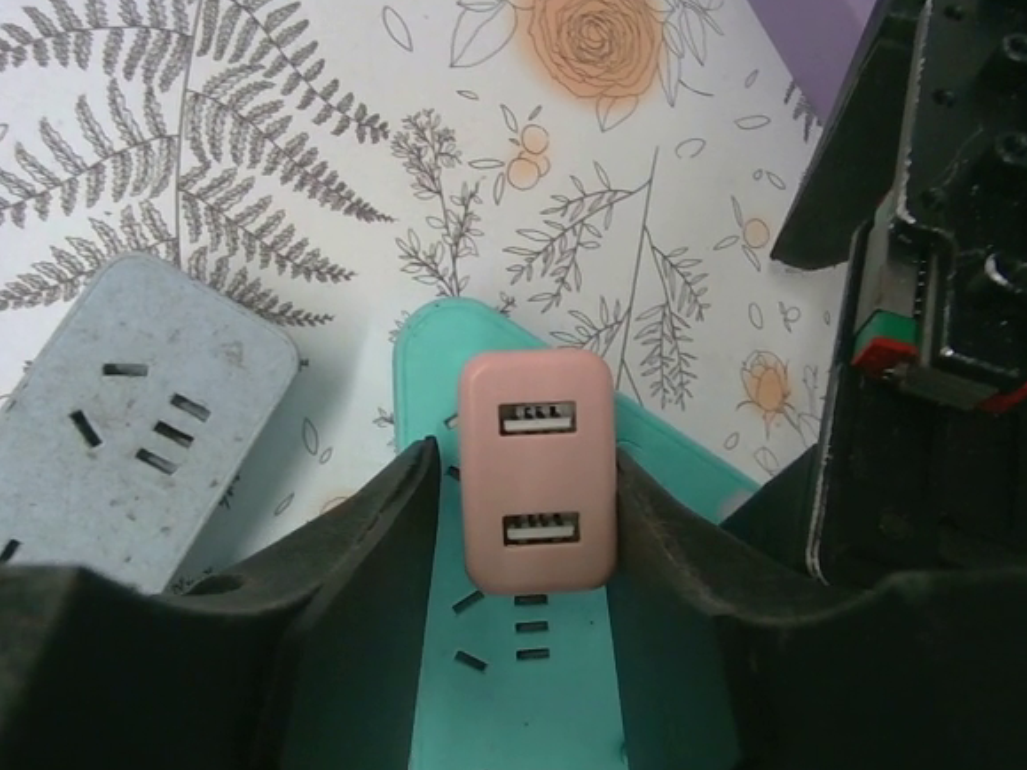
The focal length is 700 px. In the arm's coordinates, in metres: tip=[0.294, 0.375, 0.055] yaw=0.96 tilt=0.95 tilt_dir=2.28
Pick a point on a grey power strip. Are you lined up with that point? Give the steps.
Grey power strip: pixel (123, 430)
Where the gripper would land if lowered vertically: (516, 461)
Gap right in the image ≈ -0.079 m
Gap up in the image ≈ 0.006 m
Image right, in the arm's axes = (cos(yaw), sin(yaw)) = (cos(0.96), sin(0.96)) = (0.574, 0.819)
Image up, in the arm's axes = (-sin(yaw), cos(yaw)) = (-0.819, 0.574)
Move = gap right × image right + gap up × image up = -0.079 × (0.574, 0.819) + 0.006 × (-0.819, 0.574) = (-0.050, -0.061) m
Target = tip + move = (0.294, 0.375) + (-0.050, -0.061) = (0.244, 0.314) m
Length of the move = √((-0.050)² + (-0.061)²) = 0.079 m
Lined up (within 0.02 m)? 0.079 ≥ 0.02, so no
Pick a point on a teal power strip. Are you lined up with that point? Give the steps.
Teal power strip: pixel (531, 730)
Where the gripper would land if lowered vertically: (516, 461)
Gap right in the image ≈ 0.006 m
Gap up in the image ≈ -0.061 m
Image right, in the arm's axes = (cos(yaw), sin(yaw)) = (cos(0.96), sin(0.96)) = (0.574, 0.819)
Image up, in the arm's axes = (-sin(yaw), cos(yaw)) = (-0.819, 0.574)
Move = gap right × image right + gap up × image up = 0.006 × (0.574, 0.819) + (-0.061) × (-0.819, 0.574) = (0.053, -0.030) m
Target = tip + move = (0.294, 0.375) + (0.053, -0.030) = (0.347, 0.345) m
Length of the move = √(0.053² + (-0.030)²) = 0.061 m
Lined up (within 0.02 m)? 0.061 ≥ 0.02, so no
